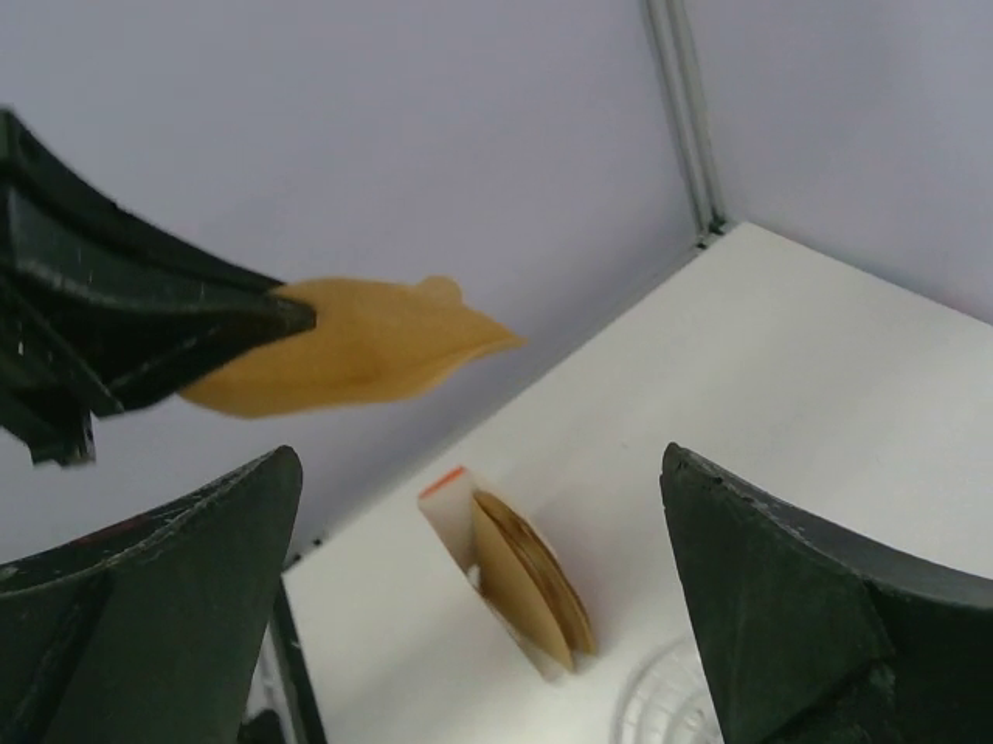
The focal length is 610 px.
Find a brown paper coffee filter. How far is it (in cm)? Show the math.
Position in the image: (384, 341)
Edge pixels: (342, 278), (357, 404)
Size in pixels = √((357 - 342)² + (404 - 278)²) = 127 px
Real size ≈ 5.1 cm
Distance from the camera = focal length × real size / size in pixels = 610 × 5.1 / 127 = 24.5 cm
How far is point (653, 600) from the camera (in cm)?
50.7
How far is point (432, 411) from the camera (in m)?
0.772
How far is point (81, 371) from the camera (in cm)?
19.0
